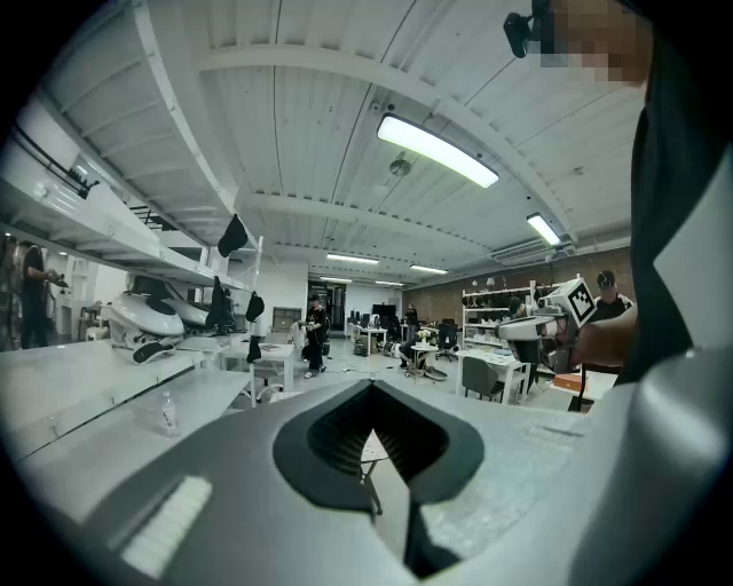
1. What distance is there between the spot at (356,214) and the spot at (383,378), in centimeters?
Around 292.9 cm
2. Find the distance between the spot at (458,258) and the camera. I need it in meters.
Around 4.261 m
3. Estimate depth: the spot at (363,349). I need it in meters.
Around 4.761 m
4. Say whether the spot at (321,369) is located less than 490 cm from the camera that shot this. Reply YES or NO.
YES
